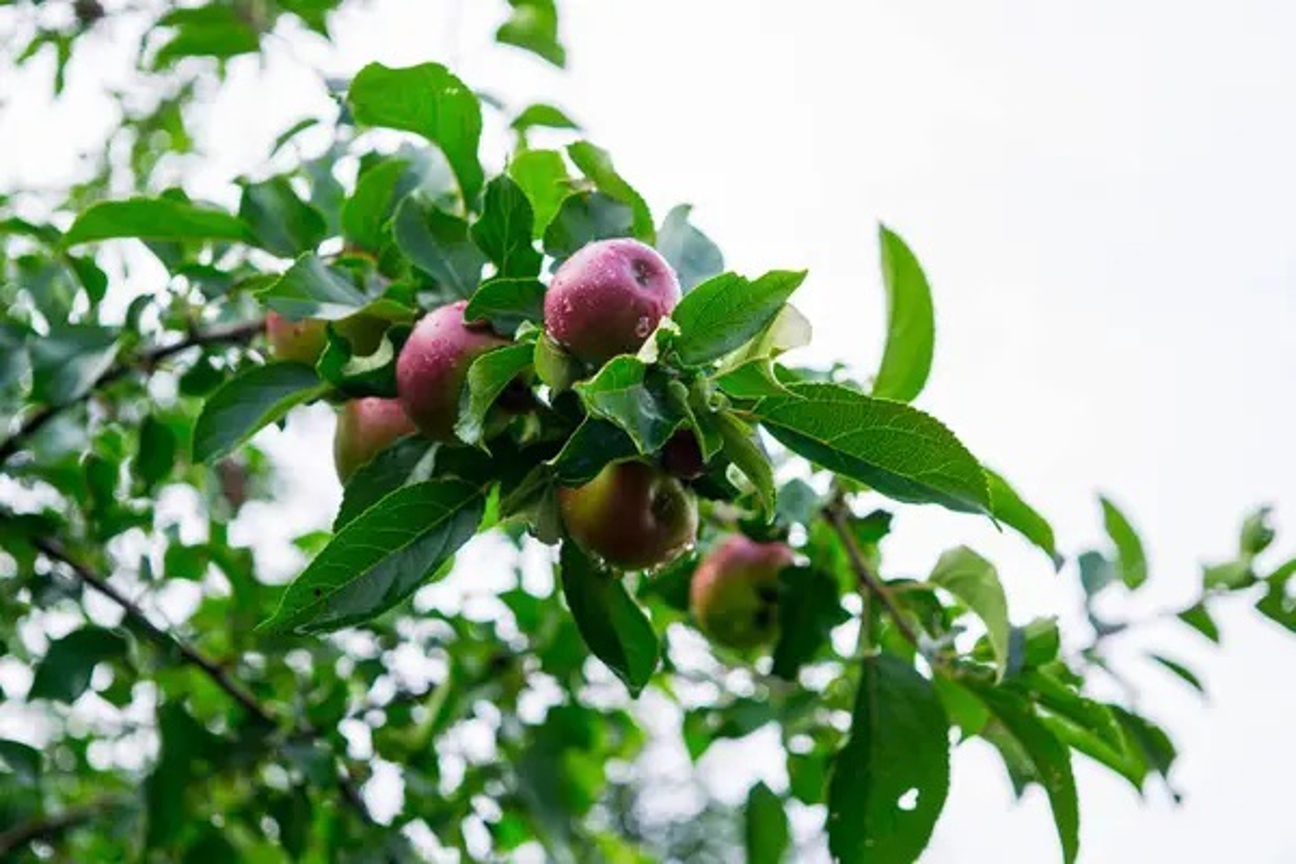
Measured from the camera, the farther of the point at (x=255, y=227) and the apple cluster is the point at (x=255, y=227).
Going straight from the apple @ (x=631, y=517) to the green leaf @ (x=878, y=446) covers 0.12 m.
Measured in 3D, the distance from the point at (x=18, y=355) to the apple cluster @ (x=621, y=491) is 0.47 m.
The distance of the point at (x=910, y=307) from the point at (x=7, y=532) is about 0.60 m.
